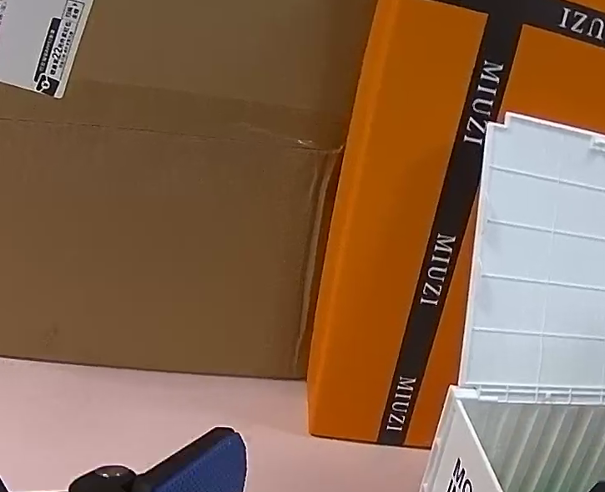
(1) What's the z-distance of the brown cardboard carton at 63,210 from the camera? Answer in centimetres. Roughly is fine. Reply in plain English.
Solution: The depth is 31cm.
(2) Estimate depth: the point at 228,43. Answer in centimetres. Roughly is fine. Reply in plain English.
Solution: Around 28cm.
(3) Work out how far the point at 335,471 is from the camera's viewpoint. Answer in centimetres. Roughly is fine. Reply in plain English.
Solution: The depth is 30cm.
